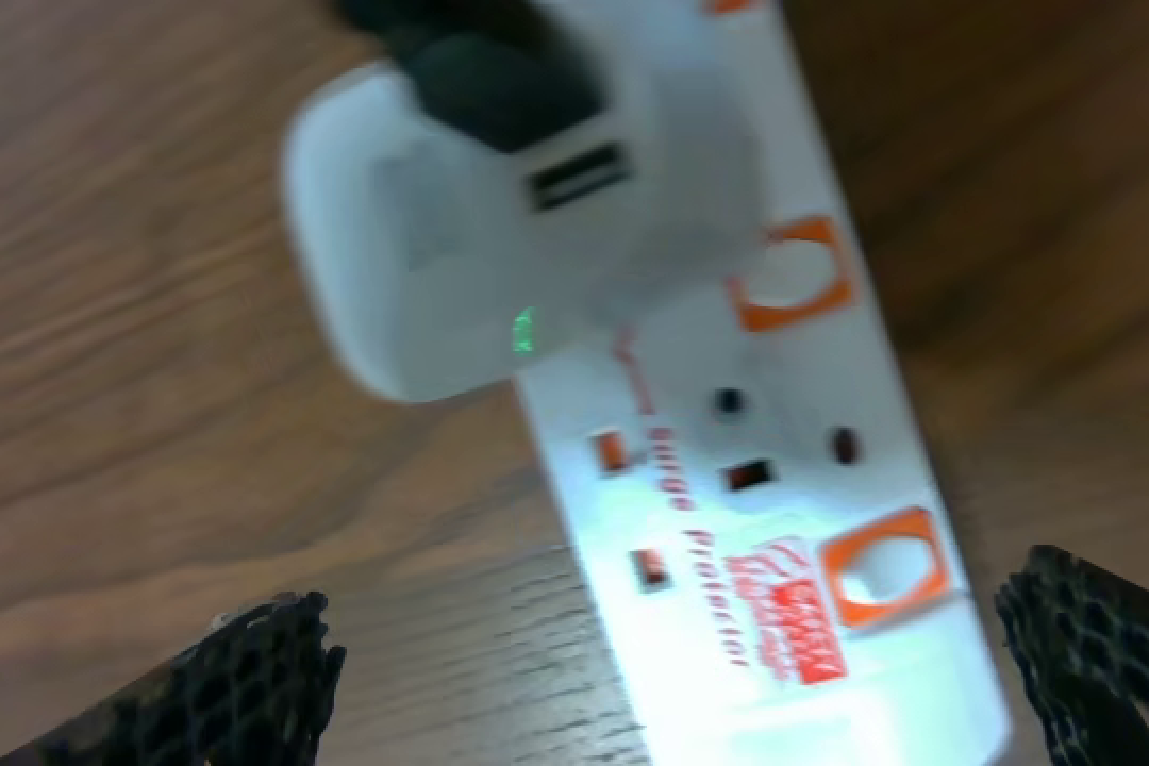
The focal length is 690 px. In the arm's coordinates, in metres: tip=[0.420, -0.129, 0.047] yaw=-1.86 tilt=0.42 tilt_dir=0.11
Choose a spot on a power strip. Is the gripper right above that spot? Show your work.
Power strip: at (728, 439)
Going straight down, the gripper lands at: (671, 561)
Error right in the image ~ 0.010 m
Error up in the image ~ 0.024 m
Image right, in the arm's axes = (cos(yaw), sin(yaw)) = (cos(-1.86), sin(-1.86)) = (-0.285, -0.958)
Image up, in the arm's axes = (-sin(yaw), cos(yaw)) = (0.958, -0.285)
Move = error right * image right + error up * image up = 0.010 * (-0.285, -0.958) + 0.024 * (0.958, -0.285) = (0.020, -0.016) m
Goal = tip + move = (0.420, -0.129) + (0.020, -0.016) = (0.440, -0.145) m
Distance to move = sqrt(0.020**2 + (-0.016)**2) = 0.026 m
Lined up (within 0.02 m)? 0.026 >= 0.02, so no
